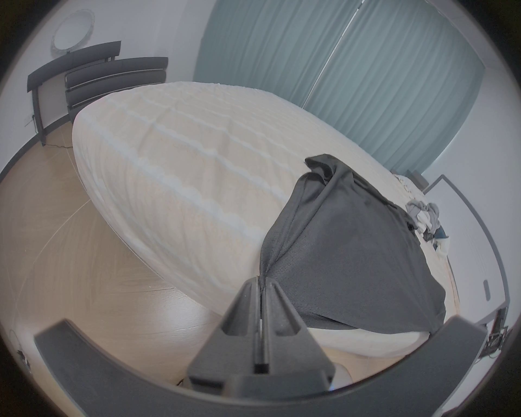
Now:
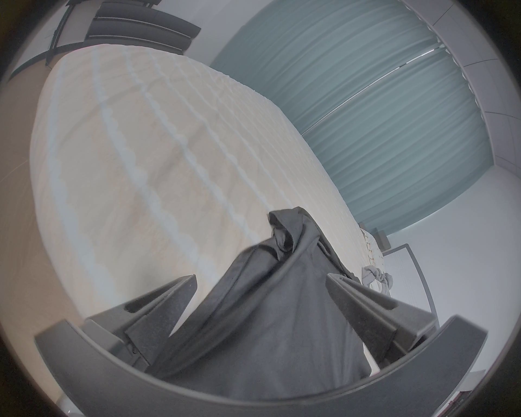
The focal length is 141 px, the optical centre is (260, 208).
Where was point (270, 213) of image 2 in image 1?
[305, 159]
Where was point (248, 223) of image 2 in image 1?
[292, 167]
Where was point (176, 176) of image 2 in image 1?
[233, 148]
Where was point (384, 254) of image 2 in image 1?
[424, 192]
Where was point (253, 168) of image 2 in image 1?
[277, 137]
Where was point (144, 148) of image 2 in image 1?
[203, 137]
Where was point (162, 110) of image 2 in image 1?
[197, 117]
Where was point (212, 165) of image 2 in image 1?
[250, 139]
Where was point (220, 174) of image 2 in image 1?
[259, 143]
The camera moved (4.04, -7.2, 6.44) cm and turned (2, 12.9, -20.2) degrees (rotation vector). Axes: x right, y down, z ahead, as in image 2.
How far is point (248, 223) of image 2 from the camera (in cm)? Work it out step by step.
Same point in image 1: (292, 167)
Lens distortion: small
Without the rotation = (292, 167) rotated by (-2, -12.9, 20.2) degrees = (271, 181)
Parallax in y = 181 - 223 = -42 px
Pixels from centre = 181 - 208 = -27 px
Depth = (focal length * move down - pixels from centre * move ahead) / parallax = (141 * (-7.2) - (-27) * 6.44) / (-42) = (-1015.2 - (-173.88)) / (-42) = -841.32 / (-42) = 20.0 cm
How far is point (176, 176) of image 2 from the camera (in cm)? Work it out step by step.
Same point in image 1: (233, 148)
Lens distortion: too large to triangulate
Estimated depth ≈ 14.6 cm
